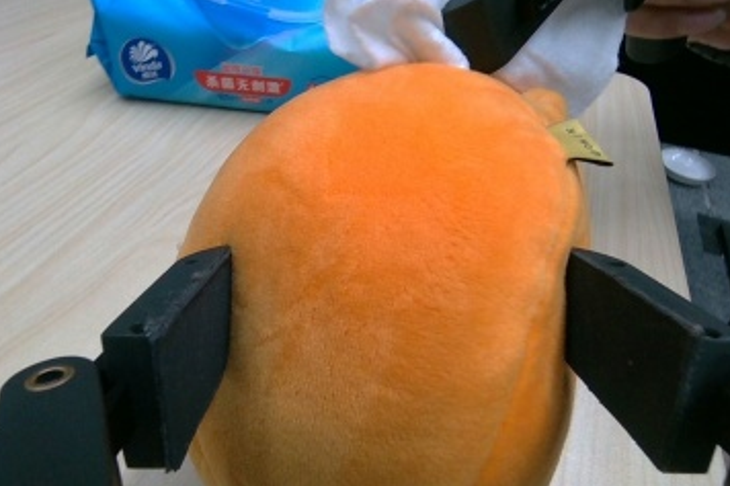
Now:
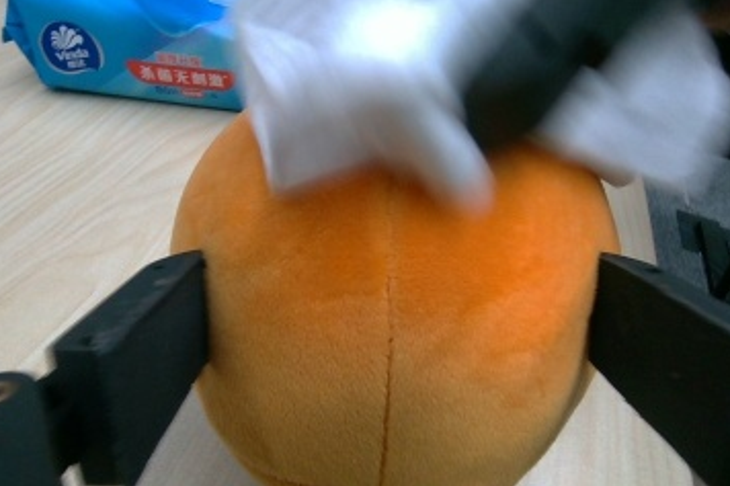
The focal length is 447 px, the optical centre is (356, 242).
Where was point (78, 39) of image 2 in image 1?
[154, 53]
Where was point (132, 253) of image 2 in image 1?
hidden
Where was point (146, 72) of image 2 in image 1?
[211, 81]
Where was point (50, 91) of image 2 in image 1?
[122, 99]
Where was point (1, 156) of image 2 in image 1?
[88, 157]
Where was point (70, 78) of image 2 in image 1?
[143, 88]
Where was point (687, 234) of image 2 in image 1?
[709, 238]
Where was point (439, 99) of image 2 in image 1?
moved
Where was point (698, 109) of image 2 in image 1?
moved
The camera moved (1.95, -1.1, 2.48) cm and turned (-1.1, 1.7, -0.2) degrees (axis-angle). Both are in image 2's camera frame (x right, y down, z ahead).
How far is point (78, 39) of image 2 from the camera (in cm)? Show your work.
Same point in image 1: (154, 53)
Lens distortion: small
With the camera's turn undone = (154, 53) rotated by (1.1, -1.7, 0.2) degrees = (137, 39)
Parallax in x = 137 - 78 = 59 px
Pixels from centre = 137 - 356 = -219 px
Depth = (focal length · move right - pixels from centre · move ahead) / parallax = (447 · 1.95 - (-219) · 2.48) / 59 = (871.65 - (-543.12)) / 59 = 1414.77 / 59 = 24.0 cm
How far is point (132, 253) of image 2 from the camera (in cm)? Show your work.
Same point in image 1: hidden, so can't triangulate
Estimated depth ≈ 19.4 cm
